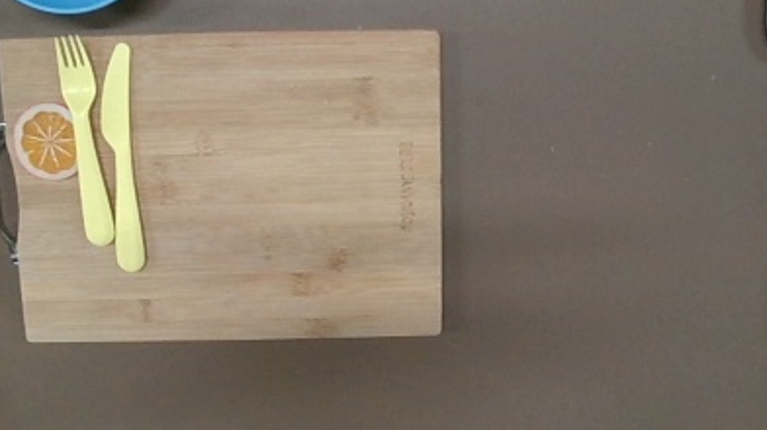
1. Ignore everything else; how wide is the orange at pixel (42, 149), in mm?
Around 44 mm across.
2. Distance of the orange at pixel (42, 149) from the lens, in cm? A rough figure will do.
Maybe 57 cm.
